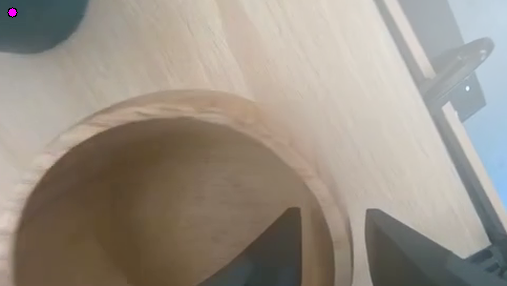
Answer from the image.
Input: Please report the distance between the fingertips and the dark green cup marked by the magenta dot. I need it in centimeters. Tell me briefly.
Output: It measures 12.0 cm.
